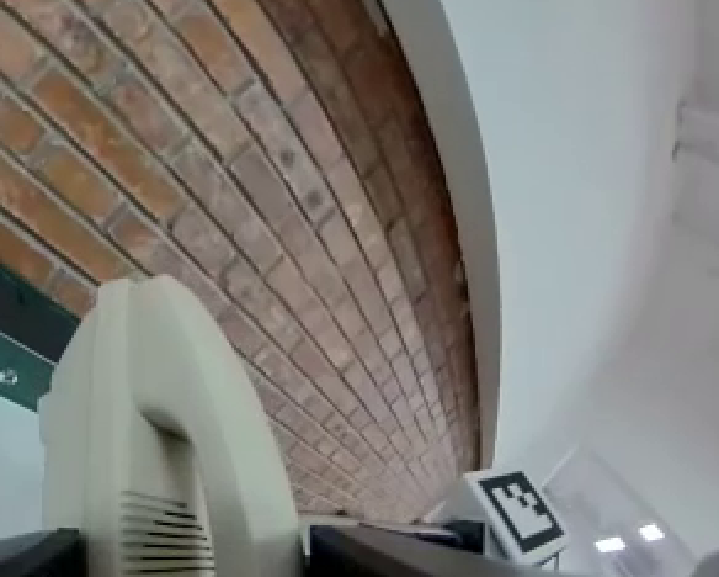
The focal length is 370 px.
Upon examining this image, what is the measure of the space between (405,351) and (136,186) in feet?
2.580

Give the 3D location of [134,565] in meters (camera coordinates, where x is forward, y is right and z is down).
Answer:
(0.062, -0.048, 0.067)

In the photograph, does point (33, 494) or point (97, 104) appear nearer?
point (33, 494)

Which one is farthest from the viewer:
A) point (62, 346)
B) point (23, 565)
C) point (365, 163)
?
point (365, 163)

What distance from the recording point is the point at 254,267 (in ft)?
1.913

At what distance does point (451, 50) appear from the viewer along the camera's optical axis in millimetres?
489

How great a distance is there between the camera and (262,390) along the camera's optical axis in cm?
73.0

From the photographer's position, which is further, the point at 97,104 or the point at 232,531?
the point at 97,104

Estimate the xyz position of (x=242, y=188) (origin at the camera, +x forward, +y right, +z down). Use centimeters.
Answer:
(51.3, -15.6, -14.6)

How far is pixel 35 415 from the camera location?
10.86 inches

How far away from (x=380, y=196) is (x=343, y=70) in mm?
226

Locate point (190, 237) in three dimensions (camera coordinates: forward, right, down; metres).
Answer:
(0.484, -0.227, -0.077)

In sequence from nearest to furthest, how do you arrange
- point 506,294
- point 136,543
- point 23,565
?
1. point 23,565
2. point 136,543
3. point 506,294

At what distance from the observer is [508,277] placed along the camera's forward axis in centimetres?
85.3

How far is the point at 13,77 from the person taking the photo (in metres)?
0.258

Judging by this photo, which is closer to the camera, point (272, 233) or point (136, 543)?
point (136, 543)

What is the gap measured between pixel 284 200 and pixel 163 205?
7.46 inches

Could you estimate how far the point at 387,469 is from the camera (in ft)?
4.716

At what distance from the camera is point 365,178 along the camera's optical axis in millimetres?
661

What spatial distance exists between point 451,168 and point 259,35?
388 millimetres

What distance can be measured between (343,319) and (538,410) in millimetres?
1459

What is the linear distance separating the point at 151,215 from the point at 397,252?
504 millimetres

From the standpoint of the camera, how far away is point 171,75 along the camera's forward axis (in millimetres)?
383
